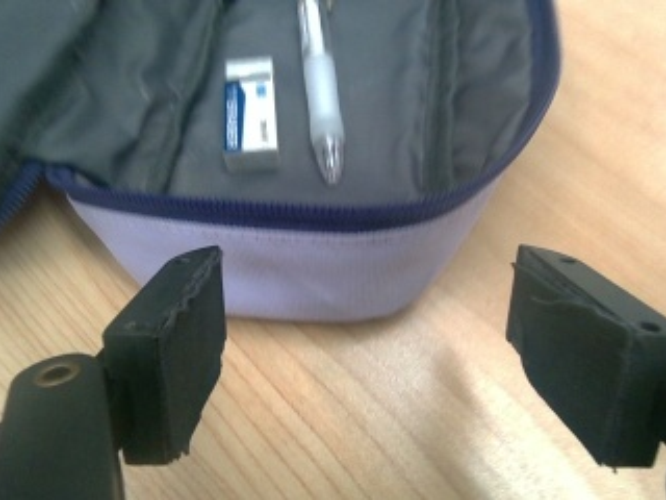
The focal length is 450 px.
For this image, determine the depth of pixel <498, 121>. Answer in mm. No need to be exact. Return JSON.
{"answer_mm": 142}
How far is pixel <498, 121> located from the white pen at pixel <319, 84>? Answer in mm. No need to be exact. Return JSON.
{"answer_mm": 63}
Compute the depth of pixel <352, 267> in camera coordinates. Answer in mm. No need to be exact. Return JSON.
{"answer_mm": 111}
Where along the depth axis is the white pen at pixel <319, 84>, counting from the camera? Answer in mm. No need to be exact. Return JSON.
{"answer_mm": 161}
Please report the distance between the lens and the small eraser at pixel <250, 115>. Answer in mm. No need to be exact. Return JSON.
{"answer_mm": 151}
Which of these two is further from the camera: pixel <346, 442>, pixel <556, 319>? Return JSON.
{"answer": "pixel <346, 442>"}
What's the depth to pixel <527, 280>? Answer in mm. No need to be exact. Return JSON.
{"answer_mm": 90}
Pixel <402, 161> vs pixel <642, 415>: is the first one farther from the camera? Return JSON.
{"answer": true}
